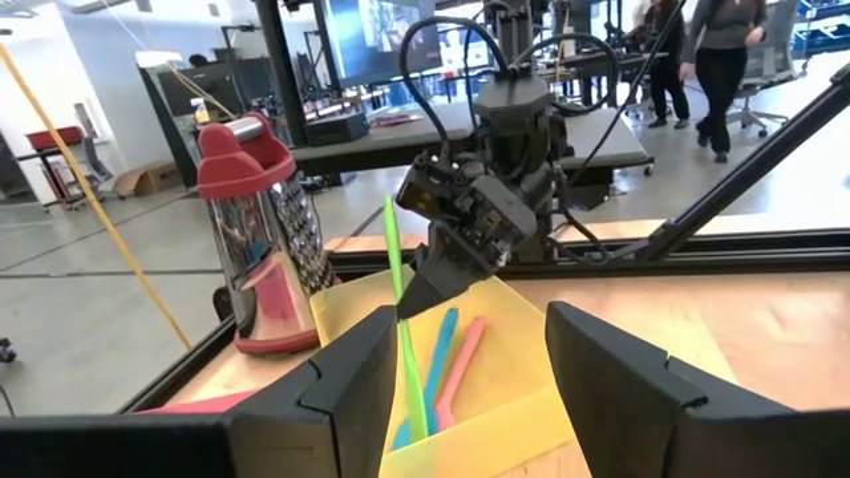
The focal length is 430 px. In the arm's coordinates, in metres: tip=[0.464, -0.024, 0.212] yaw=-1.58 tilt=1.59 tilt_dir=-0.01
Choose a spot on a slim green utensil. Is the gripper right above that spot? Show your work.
Slim green utensil: at (396, 266)
Spot straight below the gripper: below the picture
Offset right in the picture ≈ -0.049 m
Offset up in the picture ≈ 0.232 m
Picture right, in the arm's axes = (cos(yaw), sin(yaw)) = (cos(-1.58), sin(-1.58)) = (-0.009, -1.000)
Picture up, in the arm's axes = (-sin(yaw), cos(yaw)) = (1.000, -0.009)
Move = offset right * picture right + offset up * picture up = -0.049 * (-0.009, -1.000) + 0.232 * (1.000, -0.009) = (0.232, 0.047) m
Target = tip + move = (0.464, -0.024) + (0.232, 0.047) = (0.696, 0.023) m
Length of the move = sqrt(0.232^2 + 0.047^2) = 0.237 m
Lined up (within 0.02 m)? 0.237 >= 0.02, so no
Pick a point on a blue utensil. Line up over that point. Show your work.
Blue utensil: at (438, 347)
Spot straight below the gripper: below the picture
Offset right in the picture ≈ -0.030 m
Offset up in the picture ≈ 0.287 m
Picture right, in the arm's axes = (cos(yaw), sin(yaw)) = (cos(-1.58), sin(-1.58)) = (-0.009, -1.000)
Picture up, in the arm's axes = (-sin(yaw), cos(yaw)) = (1.000, -0.009)
Move = offset right * picture right + offset up * picture up = -0.030 * (-0.009, -1.000) + 0.287 * (1.000, -0.009) = (0.287, 0.027) m
Target = tip + move = (0.464, -0.024) + (0.287, 0.027) = (0.751, 0.003) m
Length of the move = sqrt(0.287^2 + 0.027^2) = 0.288 m
Already lined up (within 0.02 m)? 0.288 >= 0.02, so no
